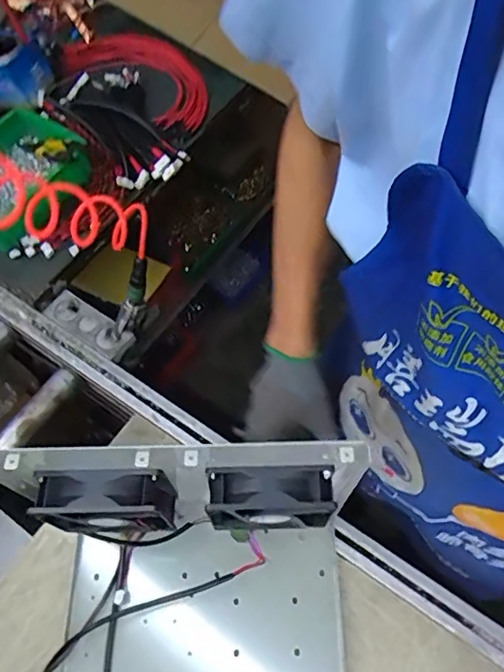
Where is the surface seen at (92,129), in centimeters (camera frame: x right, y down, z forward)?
(-30.0, -38.9, 100.8)

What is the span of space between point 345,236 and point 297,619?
1.510 feet

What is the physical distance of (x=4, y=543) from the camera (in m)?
0.89

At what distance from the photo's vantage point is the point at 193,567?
2.197 ft

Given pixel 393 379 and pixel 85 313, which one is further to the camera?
pixel 85 313

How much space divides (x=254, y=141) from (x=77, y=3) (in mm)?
492

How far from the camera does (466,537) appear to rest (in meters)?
0.61

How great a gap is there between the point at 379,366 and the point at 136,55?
3.088 feet

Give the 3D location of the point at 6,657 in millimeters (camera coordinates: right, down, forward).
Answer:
(-295, 386, 646)

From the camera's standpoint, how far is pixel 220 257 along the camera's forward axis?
54.31 inches

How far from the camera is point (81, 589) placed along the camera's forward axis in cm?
66.0

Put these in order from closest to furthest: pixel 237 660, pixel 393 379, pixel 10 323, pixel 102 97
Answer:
pixel 393 379 → pixel 237 660 → pixel 10 323 → pixel 102 97

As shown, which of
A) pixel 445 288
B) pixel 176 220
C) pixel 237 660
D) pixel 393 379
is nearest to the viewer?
pixel 445 288

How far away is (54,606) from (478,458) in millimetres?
556

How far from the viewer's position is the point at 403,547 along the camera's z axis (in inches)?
41.16

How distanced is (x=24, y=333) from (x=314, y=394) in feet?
1.63

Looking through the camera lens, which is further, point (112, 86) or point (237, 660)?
point (112, 86)

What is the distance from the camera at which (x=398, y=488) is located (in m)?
0.61

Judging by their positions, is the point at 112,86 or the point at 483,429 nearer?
the point at 483,429

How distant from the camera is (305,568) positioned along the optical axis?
2.189 ft

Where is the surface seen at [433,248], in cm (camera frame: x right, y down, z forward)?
(11.1, -5.4, 32.8)

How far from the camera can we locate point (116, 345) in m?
0.84
